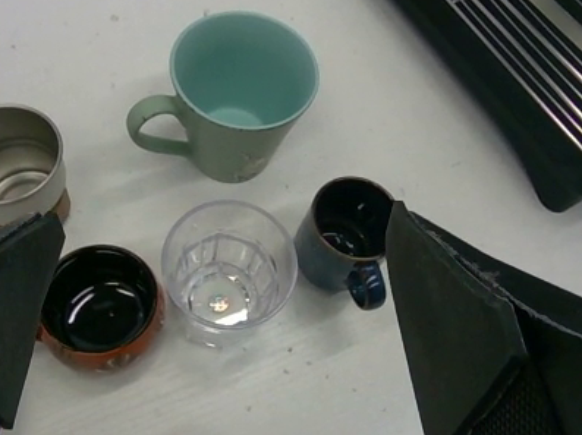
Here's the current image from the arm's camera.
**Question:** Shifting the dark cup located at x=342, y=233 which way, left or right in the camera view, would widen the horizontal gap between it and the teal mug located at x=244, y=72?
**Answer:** right

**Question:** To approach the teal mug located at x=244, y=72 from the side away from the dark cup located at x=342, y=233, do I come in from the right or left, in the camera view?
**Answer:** left

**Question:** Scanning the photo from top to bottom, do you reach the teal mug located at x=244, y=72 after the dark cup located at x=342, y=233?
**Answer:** no

